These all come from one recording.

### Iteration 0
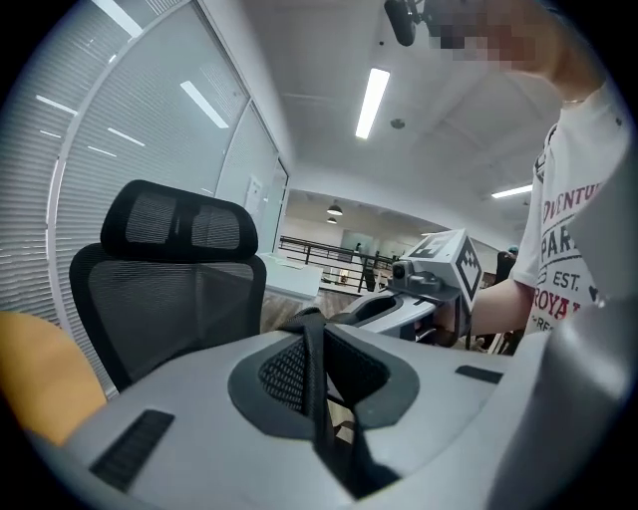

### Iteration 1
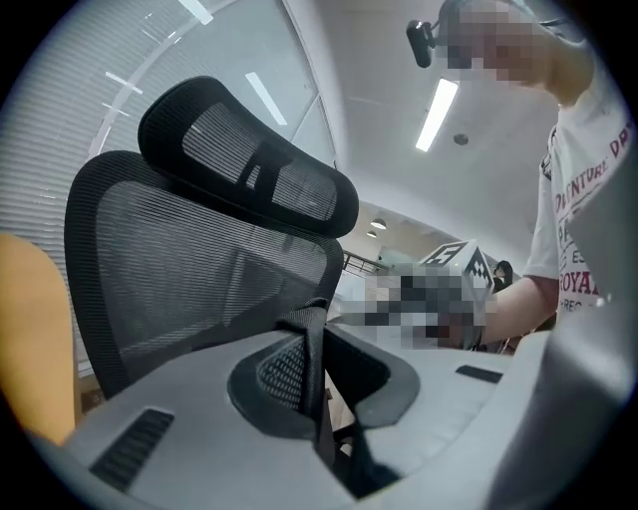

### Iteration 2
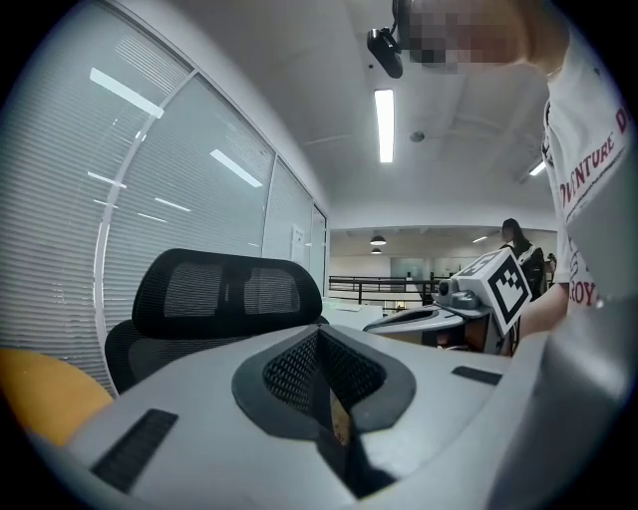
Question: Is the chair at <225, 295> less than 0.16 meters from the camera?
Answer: Nope.

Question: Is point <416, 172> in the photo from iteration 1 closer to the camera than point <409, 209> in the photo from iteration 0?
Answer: Yep.

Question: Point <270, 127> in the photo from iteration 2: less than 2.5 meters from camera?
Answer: Yep.

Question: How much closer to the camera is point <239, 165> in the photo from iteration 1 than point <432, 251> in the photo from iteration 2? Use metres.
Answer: 3.6 meters.

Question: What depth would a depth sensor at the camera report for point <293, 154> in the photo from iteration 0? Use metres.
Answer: 2.7 meters.

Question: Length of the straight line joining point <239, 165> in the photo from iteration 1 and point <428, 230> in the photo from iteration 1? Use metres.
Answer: 3.9 meters.

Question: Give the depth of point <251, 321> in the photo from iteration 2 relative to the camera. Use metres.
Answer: 0.3 meters.

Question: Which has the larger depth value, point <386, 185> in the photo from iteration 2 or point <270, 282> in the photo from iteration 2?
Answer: Point <386, 185> in the photo from iteration 2.

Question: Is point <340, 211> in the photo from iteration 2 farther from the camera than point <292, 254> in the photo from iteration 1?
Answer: Yep.

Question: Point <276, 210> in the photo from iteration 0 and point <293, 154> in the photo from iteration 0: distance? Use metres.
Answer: 1.2 meters.

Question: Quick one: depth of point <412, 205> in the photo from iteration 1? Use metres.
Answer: 2.8 meters.

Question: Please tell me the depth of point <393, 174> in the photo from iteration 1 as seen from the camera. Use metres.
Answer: 2.8 meters.

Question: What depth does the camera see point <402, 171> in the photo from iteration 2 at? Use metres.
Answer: 2.8 meters.

